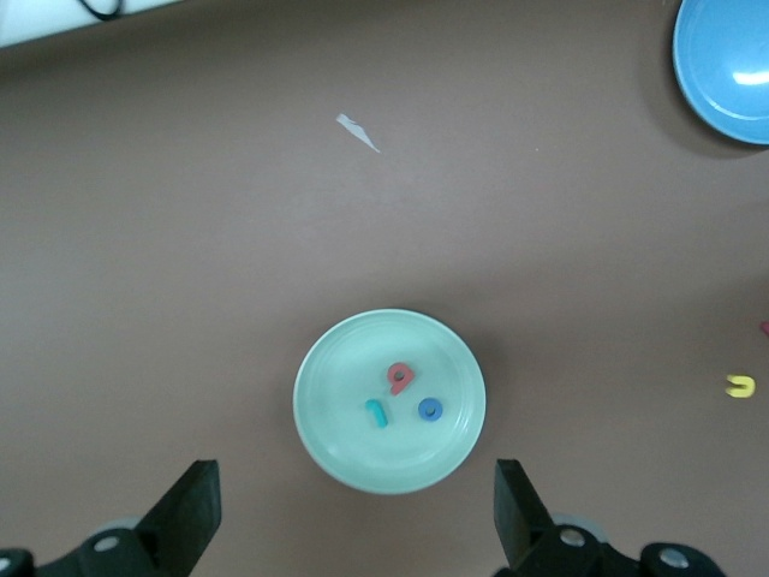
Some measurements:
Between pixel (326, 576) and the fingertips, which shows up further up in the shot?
The fingertips are further up in the shot.
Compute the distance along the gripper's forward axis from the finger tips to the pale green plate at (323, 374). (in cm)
That'd be 32.2cm.
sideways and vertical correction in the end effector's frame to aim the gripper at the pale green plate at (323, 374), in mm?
Move 58mm to the left and 51mm down.
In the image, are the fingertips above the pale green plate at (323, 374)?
No.
